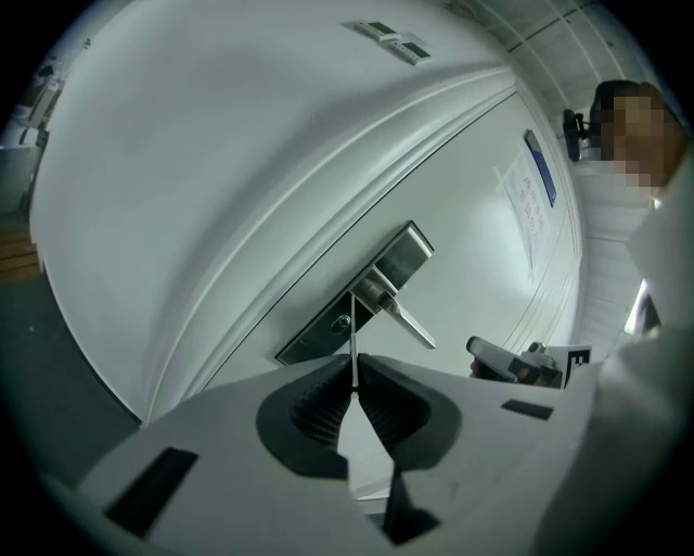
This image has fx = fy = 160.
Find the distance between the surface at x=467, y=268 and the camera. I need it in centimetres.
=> 30.0 cm.
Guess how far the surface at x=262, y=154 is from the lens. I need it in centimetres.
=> 19.2 cm.
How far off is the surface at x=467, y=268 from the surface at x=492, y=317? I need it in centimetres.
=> 18.7 cm.
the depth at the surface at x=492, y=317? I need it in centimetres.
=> 34.5 cm.
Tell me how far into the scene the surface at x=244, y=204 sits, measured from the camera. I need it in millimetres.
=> 199 mm.
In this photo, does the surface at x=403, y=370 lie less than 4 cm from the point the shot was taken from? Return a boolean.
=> False
